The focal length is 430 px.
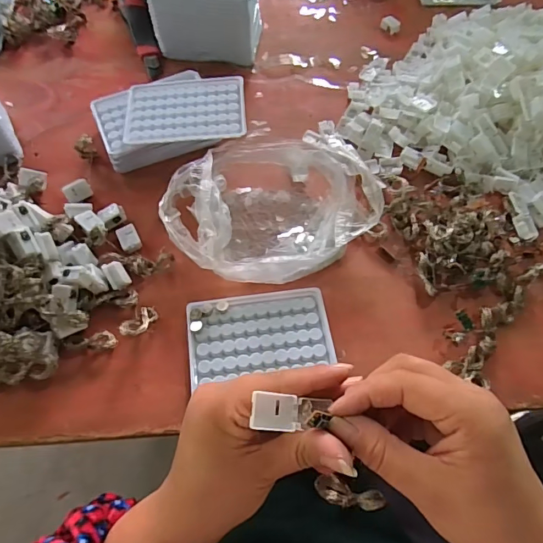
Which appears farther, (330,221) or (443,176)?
(443,176)

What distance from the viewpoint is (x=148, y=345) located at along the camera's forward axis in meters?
0.404

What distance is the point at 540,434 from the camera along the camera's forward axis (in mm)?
738

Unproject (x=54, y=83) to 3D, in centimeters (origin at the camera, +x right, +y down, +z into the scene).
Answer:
(-29.2, -25.3, 58.1)

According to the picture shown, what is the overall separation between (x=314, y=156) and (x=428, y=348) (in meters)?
0.234

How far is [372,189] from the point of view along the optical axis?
43.8 centimetres

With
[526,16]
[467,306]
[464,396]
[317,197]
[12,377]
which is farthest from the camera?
[526,16]

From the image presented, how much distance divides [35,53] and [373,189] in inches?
20.01

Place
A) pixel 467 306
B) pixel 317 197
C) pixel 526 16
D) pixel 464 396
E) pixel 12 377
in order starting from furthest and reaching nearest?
pixel 526 16, pixel 317 197, pixel 467 306, pixel 12 377, pixel 464 396

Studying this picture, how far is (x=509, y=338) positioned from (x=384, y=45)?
44.8 centimetres

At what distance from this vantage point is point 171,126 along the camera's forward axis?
466 millimetres

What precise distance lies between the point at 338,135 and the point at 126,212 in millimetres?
266

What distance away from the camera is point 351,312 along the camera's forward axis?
427 mm

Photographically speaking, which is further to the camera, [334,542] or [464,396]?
[334,542]

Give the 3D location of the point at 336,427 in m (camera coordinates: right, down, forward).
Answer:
(0.035, 0.085, 0.237)

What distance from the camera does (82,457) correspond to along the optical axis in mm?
855

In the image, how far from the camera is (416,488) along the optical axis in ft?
0.715

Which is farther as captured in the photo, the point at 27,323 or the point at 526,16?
the point at 526,16

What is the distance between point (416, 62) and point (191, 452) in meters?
0.566

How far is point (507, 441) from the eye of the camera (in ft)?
0.685

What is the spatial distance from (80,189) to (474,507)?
0.454 meters

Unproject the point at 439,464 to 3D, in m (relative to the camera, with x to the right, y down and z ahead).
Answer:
(0.083, 0.096, 0.216)

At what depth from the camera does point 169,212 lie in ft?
1.437
